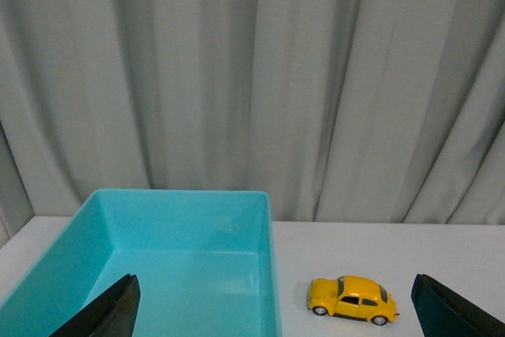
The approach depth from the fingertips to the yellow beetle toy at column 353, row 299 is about 210 mm.
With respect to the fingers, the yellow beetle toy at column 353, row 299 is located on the right.
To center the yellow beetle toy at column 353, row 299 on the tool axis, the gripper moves 124 mm to the right and 222 mm down.
